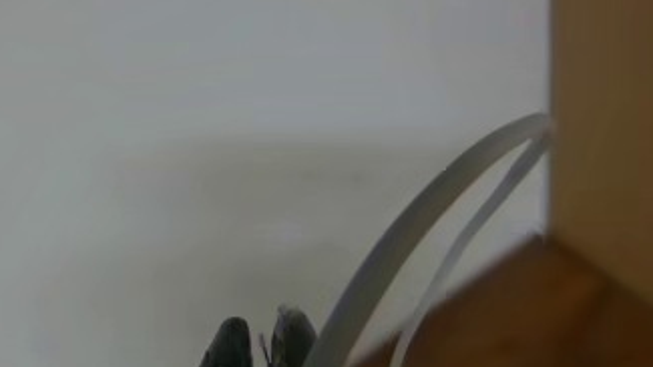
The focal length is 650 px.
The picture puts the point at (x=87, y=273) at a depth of 12.3 in.
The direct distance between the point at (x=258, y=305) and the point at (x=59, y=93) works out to 7.4 in.
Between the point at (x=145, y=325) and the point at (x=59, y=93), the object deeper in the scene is the point at (x=145, y=325).
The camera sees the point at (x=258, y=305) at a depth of 15.7 in.
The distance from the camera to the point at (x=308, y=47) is 12.9 in.
